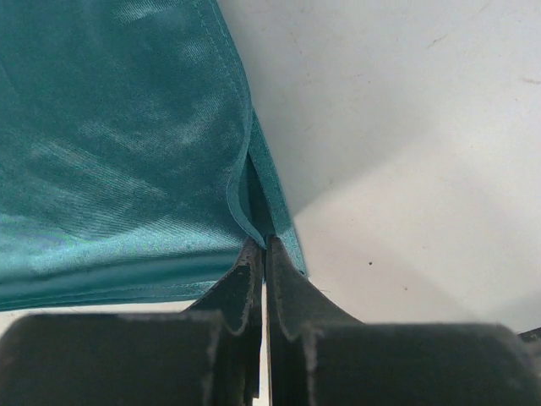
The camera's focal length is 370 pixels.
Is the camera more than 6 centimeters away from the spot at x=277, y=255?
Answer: yep
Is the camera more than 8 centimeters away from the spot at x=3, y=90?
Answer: yep
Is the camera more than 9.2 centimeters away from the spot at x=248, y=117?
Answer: yep
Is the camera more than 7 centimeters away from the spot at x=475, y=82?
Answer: yep
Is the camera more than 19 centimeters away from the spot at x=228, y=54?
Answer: nope
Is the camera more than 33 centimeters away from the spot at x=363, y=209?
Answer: nope
